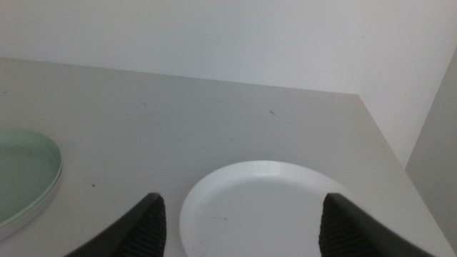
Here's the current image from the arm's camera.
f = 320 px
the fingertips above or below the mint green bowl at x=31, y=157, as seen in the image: Below.
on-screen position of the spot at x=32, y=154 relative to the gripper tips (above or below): Above.
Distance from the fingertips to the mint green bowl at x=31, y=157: 371 millimetres.
